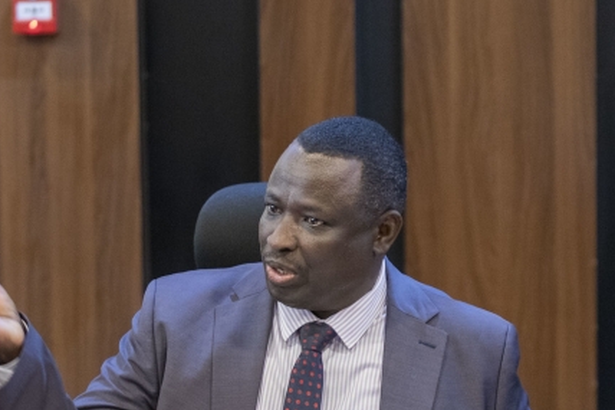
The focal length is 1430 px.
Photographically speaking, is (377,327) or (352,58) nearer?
(377,327)

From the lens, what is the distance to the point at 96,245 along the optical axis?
4.27m

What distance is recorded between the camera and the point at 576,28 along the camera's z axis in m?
4.10

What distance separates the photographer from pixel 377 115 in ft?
13.9

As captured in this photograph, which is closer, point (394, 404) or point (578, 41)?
point (394, 404)

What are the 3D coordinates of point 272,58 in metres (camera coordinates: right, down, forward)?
(-0.10, -0.43, 4.20)

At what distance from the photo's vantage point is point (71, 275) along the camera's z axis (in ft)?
14.1

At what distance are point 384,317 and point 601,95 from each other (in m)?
1.78

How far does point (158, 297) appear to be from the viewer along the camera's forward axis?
8.74 feet

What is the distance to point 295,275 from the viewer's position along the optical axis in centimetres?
253

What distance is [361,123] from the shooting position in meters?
2.71

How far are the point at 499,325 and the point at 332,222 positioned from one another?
36 centimetres

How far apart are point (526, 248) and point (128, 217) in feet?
3.86

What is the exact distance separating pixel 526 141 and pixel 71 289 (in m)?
1.42

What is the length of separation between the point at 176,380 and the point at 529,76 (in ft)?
6.37

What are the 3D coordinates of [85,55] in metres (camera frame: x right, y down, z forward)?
(-0.65, -0.44, 4.25)

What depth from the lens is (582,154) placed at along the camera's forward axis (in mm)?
4113

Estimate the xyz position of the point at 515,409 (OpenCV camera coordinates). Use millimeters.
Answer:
(372, 366, 2542)

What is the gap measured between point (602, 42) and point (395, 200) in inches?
65.9

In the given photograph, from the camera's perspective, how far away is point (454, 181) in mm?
4160

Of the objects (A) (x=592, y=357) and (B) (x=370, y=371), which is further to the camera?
(A) (x=592, y=357)
